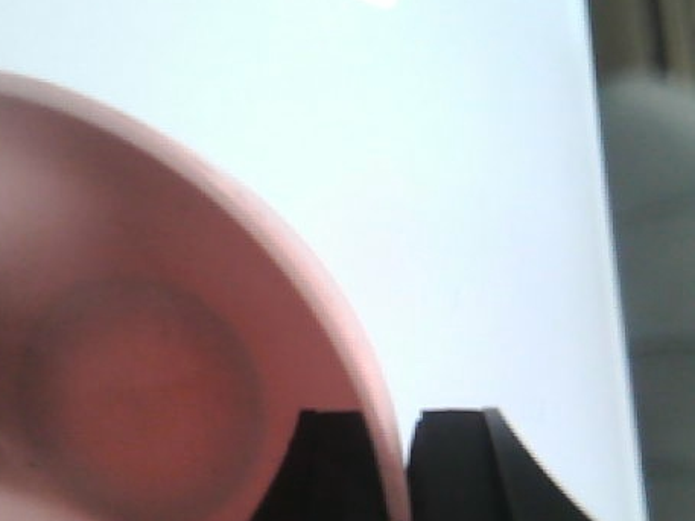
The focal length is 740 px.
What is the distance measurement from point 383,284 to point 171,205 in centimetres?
31.3

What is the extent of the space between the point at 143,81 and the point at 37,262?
0.902 ft

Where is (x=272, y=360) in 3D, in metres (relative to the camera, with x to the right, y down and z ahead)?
(-0.015, 0.020, 0.153)

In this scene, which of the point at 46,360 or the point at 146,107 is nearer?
the point at 46,360

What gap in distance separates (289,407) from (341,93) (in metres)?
0.354

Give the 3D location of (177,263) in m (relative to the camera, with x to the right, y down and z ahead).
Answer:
(-0.034, 0.001, 0.153)

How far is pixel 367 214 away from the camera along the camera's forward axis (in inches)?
18.07

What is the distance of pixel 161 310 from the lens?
0.511ft

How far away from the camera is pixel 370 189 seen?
467 mm

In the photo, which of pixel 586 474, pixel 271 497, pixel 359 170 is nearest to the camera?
pixel 271 497

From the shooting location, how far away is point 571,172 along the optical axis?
612mm

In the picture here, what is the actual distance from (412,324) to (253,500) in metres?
0.306

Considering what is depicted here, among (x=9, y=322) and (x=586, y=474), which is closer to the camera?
(x=9, y=322)

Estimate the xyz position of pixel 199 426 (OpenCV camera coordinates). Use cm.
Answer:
(-3.0, 3.4, 15.7)

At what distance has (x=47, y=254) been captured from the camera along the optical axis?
0.493ft

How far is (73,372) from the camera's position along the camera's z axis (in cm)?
15.9

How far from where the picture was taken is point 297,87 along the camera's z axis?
0.459 metres

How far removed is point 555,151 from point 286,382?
50.6 cm

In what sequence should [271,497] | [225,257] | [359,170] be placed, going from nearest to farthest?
[271,497] < [225,257] < [359,170]

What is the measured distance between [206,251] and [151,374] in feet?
0.097

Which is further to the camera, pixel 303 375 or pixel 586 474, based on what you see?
pixel 586 474

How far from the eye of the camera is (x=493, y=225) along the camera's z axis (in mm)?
530

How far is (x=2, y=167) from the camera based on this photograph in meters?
0.135
